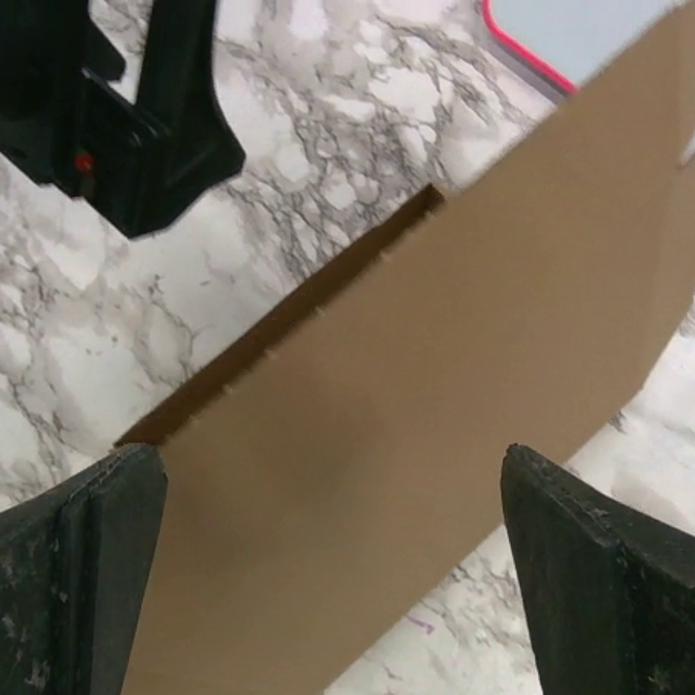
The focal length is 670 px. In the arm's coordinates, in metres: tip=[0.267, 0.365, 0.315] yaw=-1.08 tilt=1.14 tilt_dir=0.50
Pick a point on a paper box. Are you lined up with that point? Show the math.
Paper box: at (469, 339)
Spot straight below the gripper: (348, 494)
Gap right in the image: about 0.043 m
Gap up in the image: about 0.051 m
Image right, in the arm's axes = (cos(yaw), sin(yaw)) = (cos(-1.08), sin(-1.08)) = (0.471, -0.882)
Image up, in the arm's axes = (-sin(yaw), cos(yaw)) = (0.882, 0.471)
Move = gap right * image right + gap up * image up = 0.043 * (0.471, -0.882) + 0.051 * (0.882, 0.471) = (0.065, -0.014) m
Target = tip + move = (0.267, 0.365) + (0.065, -0.014) = (0.332, 0.351) m
Distance to move = sqrt(0.065^2 + (-0.014)^2) = 0.066 m
Lined up (within 0.02 m)? 0.066 >= 0.02, so no
